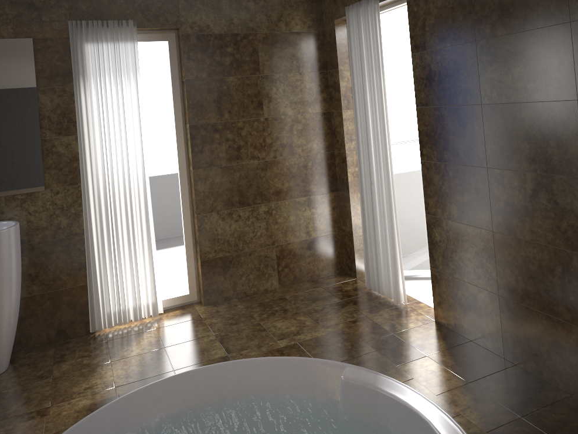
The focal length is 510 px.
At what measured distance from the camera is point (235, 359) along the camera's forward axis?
133 inches

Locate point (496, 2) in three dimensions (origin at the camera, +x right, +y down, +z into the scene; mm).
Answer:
(1105, -1116, 2506)

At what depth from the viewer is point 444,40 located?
293 centimetres

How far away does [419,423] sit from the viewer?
7.63 feet

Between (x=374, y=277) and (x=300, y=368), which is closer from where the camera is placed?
(x=300, y=368)

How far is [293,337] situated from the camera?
3578mm

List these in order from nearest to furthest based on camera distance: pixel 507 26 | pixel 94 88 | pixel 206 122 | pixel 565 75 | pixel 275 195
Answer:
pixel 565 75
pixel 507 26
pixel 94 88
pixel 206 122
pixel 275 195

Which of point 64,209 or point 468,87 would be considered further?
point 64,209

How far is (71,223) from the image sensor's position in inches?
147

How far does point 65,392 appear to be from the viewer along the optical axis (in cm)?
318

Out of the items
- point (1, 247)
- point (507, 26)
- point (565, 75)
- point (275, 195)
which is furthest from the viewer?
point (275, 195)

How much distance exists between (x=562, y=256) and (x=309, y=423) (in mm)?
1423

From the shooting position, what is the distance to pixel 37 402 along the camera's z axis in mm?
3107

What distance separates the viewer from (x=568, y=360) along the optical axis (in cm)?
268

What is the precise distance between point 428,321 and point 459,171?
110 centimetres

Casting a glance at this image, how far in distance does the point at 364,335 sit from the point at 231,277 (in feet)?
4.12

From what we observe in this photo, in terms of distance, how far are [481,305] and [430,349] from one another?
40 centimetres

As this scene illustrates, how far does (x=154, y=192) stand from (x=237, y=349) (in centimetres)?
346

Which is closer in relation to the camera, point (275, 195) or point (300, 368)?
point (300, 368)

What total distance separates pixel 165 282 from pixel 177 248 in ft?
3.78

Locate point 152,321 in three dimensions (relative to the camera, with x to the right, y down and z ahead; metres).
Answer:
(-1.02, 0.75, 4.05)

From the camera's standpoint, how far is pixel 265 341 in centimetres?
356

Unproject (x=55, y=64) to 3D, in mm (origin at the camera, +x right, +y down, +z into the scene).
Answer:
(-1668, -1066, 3474)
